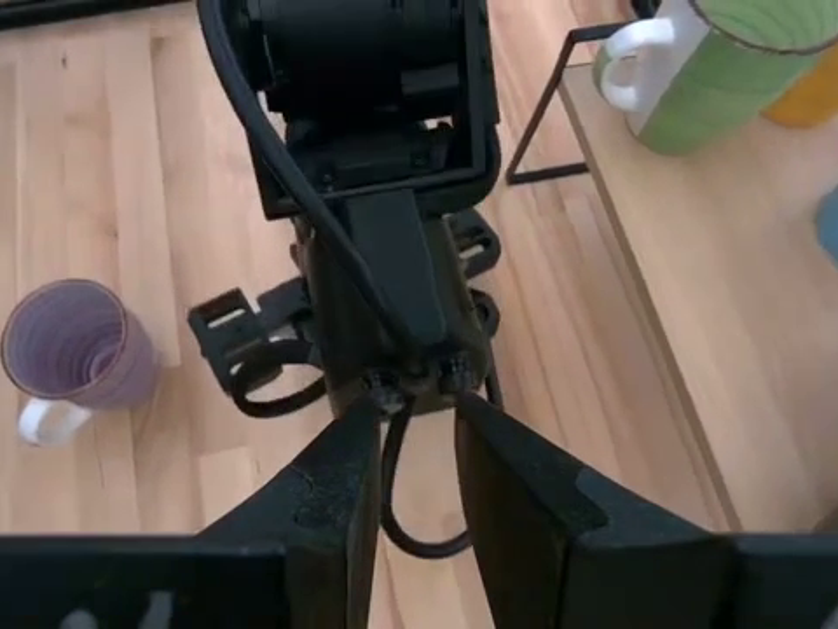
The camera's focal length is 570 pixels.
- If the gripper always grabs whichever remaining object is closest to the camera, would it grab the ribbed lilac mug near (77, 343) later than the teal-speckled lip near (824, 44)?
A: no
B: yes
- B: yes
- Pushing it away from the image centre, which direction does the ribbed lilac mug near (77, 343) go: left or right?
A: right
B: left
- B: left
- With a depth crop keeping only points closer than some threshold, which of the ribbed lilac mug near (77, 343) or the teal-speckled lip near (824, 44) could be kept while the other is removed?
A: the ribbed lilac mug
B: the teal-speckled lip
- B: the teal-speckled lip
- If a tape measure were stretched from the ribbed lilac mug near (77, 343) to the teal-speckled lip near (824, 44), which way would it unroll in the image, right or left?
A: left
B: right
- B: right
- If the teal-speckled lip near (824, 44) is going to bump into the handle near (53, 418) by moving sideways, it has to move which way in the picture, left or right?
A: right
B: left
- B: left
- To move the handle near (53, 418) toward the middle of the image, do I slide it right or left?
A: right
B: left
- A: right
